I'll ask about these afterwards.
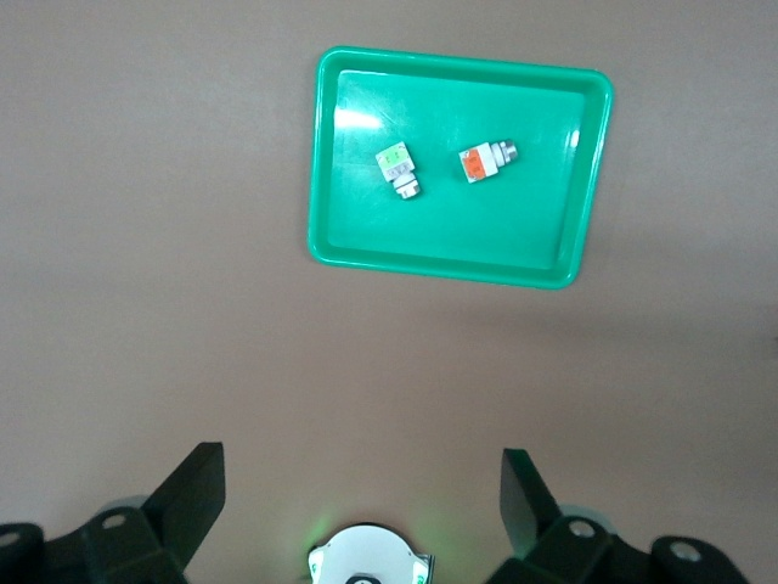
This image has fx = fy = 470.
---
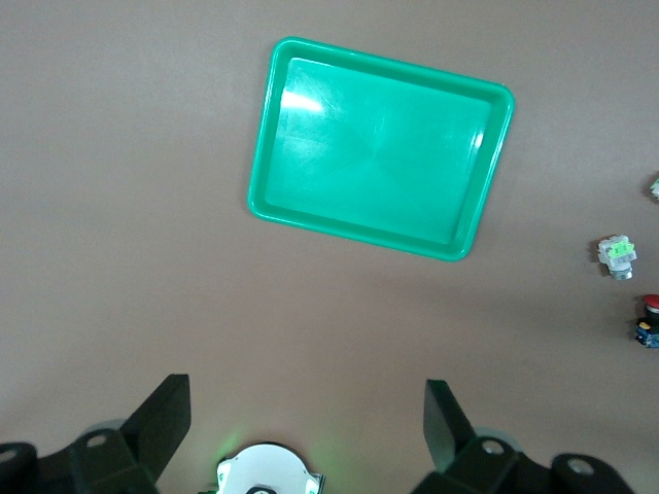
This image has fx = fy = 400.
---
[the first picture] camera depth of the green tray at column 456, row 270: 59.1 cm
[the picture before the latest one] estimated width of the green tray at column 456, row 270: 33.9 cm
